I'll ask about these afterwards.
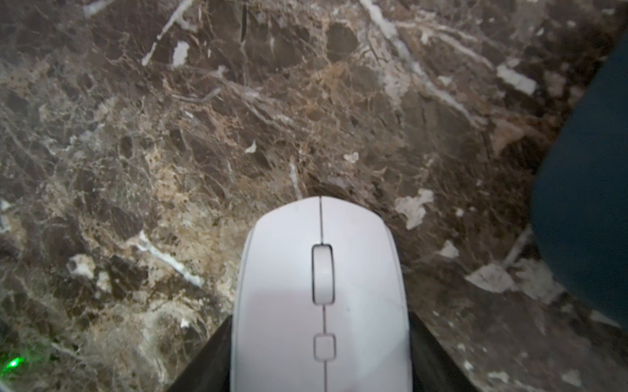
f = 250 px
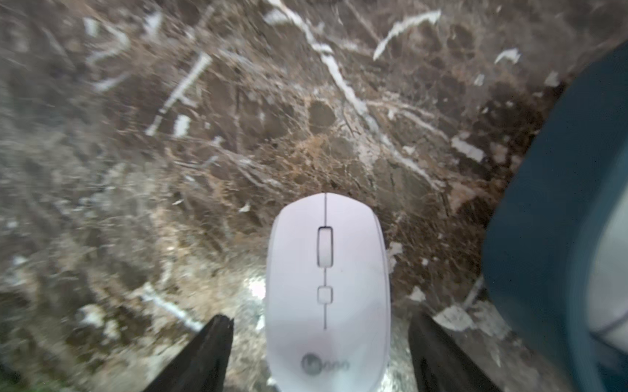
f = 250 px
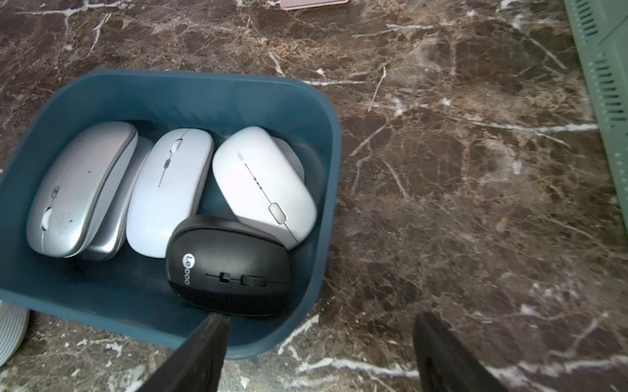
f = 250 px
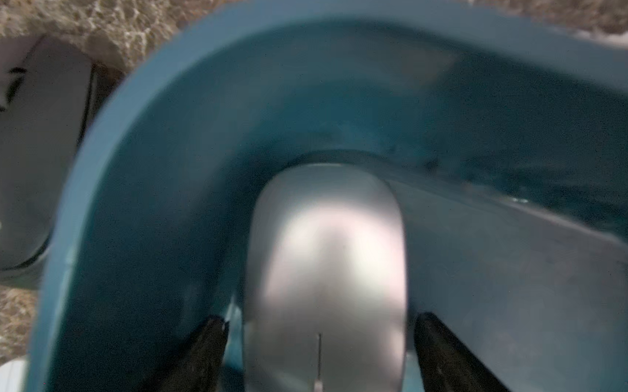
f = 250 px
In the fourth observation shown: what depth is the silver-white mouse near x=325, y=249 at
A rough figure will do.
8 cm
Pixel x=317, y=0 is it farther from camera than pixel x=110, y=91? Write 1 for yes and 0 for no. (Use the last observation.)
0
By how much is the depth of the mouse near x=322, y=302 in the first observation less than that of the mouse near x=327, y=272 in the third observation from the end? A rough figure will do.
3 cm
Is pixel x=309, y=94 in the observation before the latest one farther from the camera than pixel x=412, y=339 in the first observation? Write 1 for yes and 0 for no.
1
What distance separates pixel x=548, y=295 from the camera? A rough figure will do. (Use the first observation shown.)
11 cm
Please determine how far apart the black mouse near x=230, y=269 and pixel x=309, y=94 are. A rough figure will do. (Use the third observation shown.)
12 cm
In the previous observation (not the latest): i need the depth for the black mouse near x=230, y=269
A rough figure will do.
17 cm
